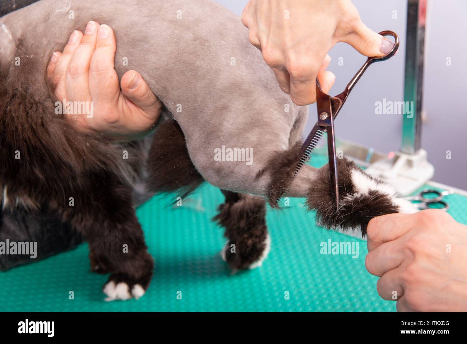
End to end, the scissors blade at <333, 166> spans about 0.080m.
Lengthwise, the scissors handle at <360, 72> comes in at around 0.087m.
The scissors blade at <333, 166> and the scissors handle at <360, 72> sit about 0.084m from each other.
